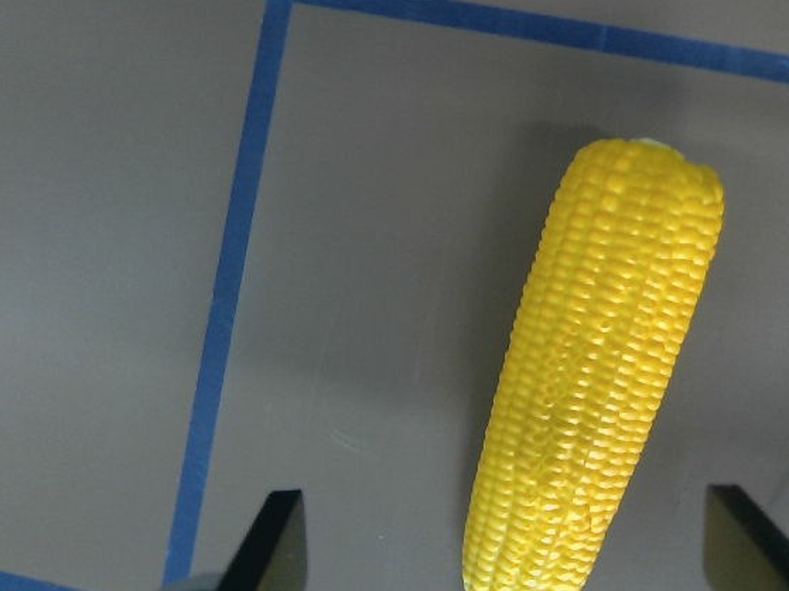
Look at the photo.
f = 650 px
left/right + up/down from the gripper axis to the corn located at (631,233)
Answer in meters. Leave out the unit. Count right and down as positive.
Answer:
(0.040, -0.064)
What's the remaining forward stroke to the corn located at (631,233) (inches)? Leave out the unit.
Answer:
1.3
